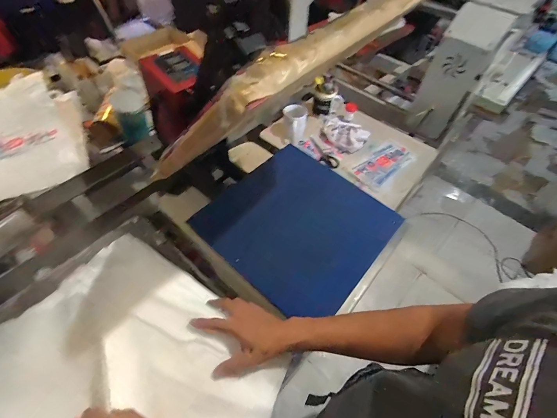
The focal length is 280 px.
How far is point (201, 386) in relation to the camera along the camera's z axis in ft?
1.51

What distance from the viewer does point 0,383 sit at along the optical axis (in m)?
0.41

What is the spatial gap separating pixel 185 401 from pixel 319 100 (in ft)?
3.26

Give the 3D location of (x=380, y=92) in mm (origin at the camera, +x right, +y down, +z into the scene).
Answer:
(450, -510, 1245)

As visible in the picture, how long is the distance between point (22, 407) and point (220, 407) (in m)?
0.28

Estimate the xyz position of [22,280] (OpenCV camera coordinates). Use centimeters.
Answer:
(-65.2, 18.0, 72.0)

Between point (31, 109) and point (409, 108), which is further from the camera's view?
point (409, 108)

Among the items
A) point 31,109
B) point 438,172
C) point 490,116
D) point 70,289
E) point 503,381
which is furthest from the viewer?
point 438,172

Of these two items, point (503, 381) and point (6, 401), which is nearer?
point (503, 381)

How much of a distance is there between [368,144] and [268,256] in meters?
0.53

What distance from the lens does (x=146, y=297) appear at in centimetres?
53.8

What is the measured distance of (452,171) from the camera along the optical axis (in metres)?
1.64

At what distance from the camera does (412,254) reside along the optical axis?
4.793 feet

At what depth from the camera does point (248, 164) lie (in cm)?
88.7

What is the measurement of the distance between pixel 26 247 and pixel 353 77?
1.32 metres

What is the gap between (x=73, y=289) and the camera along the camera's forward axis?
1.670 feet

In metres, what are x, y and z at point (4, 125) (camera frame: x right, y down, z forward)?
(-0.860, -0.262, 0.887)

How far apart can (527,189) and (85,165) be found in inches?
89.69

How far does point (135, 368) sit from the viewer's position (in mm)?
467

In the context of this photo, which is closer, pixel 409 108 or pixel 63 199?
pixel 63 199

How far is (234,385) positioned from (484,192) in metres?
1.85

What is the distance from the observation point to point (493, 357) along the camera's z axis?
0.845 ft

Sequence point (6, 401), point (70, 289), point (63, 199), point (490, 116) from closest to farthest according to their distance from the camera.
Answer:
point (6, 401) → point (70, 289) → point (63, 199) → point (490, 116)
